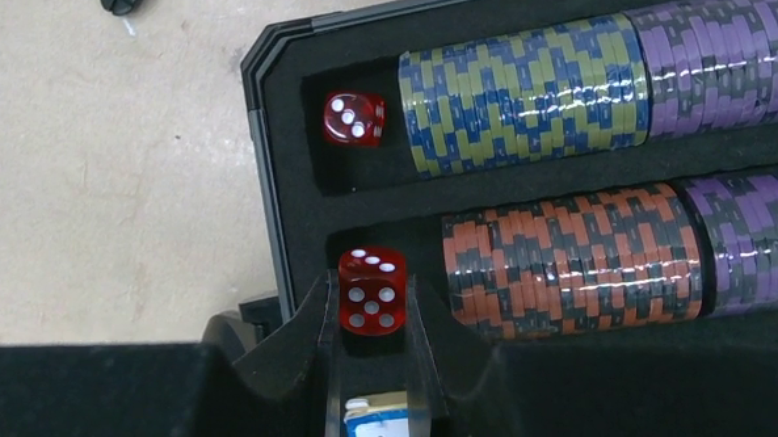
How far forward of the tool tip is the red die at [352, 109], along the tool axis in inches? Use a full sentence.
The axial distance from the jaws to the red die at [352, 109] is 2.4 in.
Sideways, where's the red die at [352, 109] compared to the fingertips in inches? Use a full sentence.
Centering the tool tip on the red die at [352, 109] calls for a sideways translation of 0.3 in to the left.
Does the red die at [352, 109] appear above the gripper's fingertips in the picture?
Yes.
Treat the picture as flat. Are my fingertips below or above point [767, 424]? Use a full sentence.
In the picture, the fingertips are above point [767, 424].
